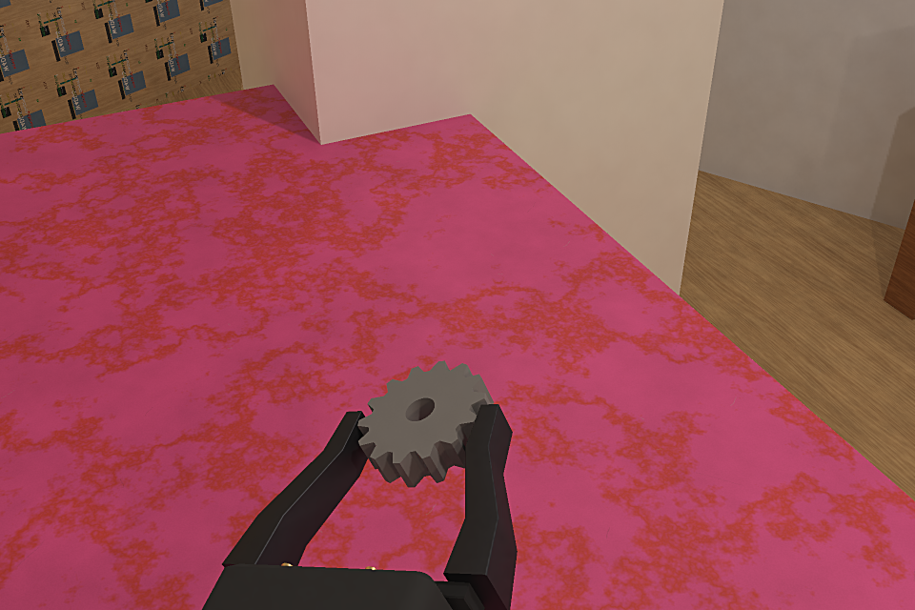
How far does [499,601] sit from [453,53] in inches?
27.71

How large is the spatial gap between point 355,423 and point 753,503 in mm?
263

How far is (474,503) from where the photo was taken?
323 mm

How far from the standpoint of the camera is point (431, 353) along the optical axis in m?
0.646

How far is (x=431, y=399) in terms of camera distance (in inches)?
14.93

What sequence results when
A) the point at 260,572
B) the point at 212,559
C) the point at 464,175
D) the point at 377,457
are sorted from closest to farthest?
1. the point at 260,572
2. the point at 377,457
3. the point at 212,559
4. the point at 464,175

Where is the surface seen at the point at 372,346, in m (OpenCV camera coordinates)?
(-0.059, 0.029, 0.653)

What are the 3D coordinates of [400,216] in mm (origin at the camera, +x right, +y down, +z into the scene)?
(-48, -75, 797)

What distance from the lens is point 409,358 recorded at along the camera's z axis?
2.103ft

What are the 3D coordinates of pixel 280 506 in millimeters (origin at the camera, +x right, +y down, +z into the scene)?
(-68, 77, 360)

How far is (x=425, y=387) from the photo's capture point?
38.6 cm

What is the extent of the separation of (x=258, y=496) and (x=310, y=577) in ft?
0.806

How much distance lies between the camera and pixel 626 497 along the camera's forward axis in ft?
1.760

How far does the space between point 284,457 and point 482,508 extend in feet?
0.891

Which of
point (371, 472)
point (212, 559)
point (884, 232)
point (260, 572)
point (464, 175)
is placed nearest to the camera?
point (260, 572)

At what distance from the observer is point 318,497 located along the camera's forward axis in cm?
36.7

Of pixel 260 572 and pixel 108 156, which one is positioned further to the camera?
pixel 108 156

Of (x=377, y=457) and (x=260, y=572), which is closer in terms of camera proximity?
(x=260, y=572)

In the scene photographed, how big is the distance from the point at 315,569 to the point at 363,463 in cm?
8.2

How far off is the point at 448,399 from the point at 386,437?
2.9cm

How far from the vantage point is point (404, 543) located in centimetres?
51.1

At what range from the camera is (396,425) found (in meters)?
0.374

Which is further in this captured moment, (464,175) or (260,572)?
(464,175)
